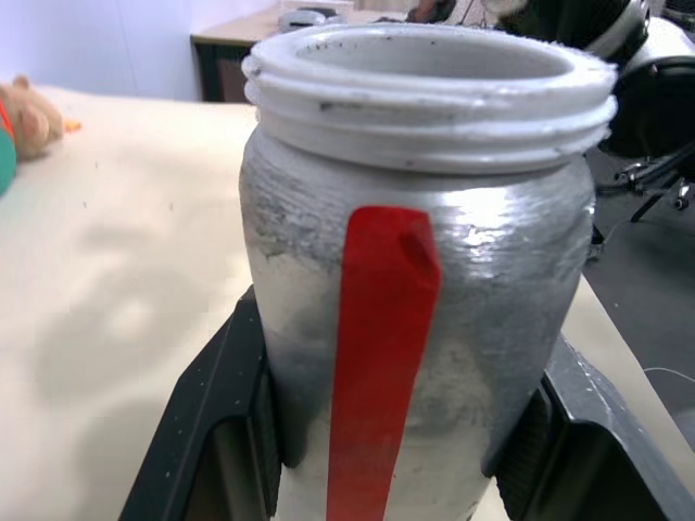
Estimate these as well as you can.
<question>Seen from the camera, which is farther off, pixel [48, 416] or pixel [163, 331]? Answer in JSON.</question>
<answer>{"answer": "pixel [163, 331]"}</answer>
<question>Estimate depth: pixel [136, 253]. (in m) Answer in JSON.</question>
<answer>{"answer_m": 0.366}</answer>
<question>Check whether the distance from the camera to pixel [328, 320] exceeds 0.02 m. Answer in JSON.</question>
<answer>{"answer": true}</answer>
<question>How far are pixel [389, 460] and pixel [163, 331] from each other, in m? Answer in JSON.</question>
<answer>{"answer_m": 0.273}</answer>
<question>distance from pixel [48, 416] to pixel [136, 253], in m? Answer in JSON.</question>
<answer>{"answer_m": 0.157}</answer>
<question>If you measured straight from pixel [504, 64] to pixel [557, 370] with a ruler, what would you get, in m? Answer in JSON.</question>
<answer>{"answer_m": 0.047}</answer>
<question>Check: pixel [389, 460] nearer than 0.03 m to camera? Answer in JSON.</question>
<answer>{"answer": false}</answer>
